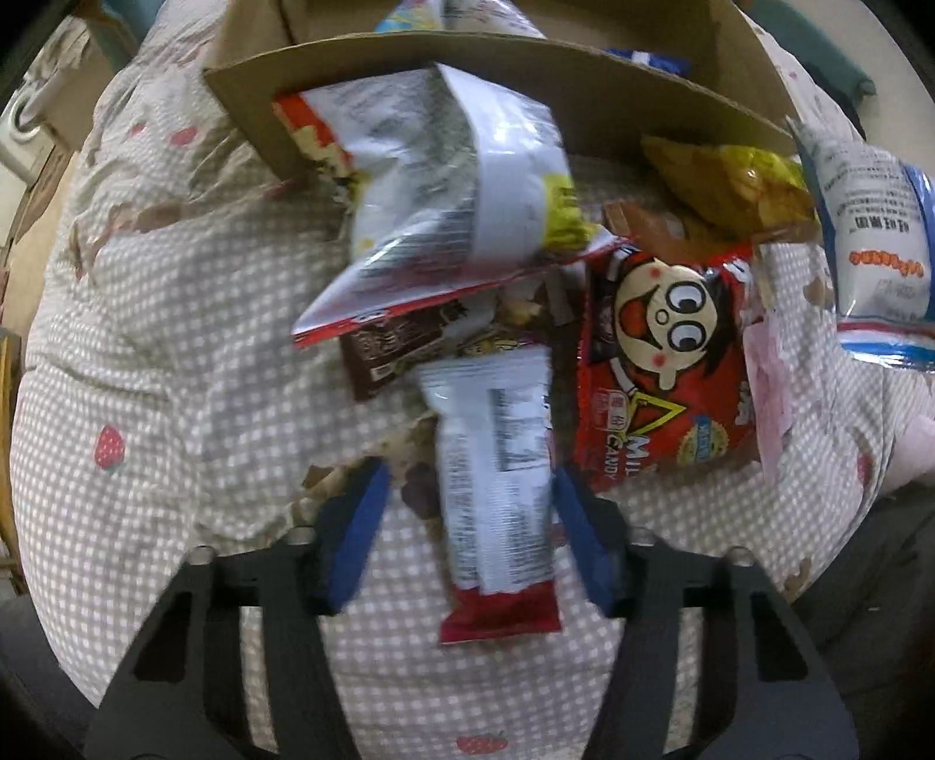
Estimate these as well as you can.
Which way, left or right, should the white bar wrapper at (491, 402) be dragged across the image to reach the red candy bag at (664, 389)? right
Is the white bar wrapper too wide to fit in a gripper that opens to 8 cm? True or false? false
